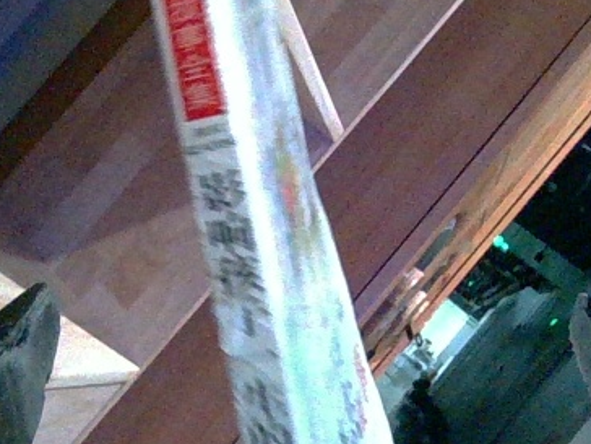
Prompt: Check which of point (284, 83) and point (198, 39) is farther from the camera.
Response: point (284, 83)

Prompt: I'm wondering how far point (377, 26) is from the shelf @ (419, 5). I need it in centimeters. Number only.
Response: 5.1

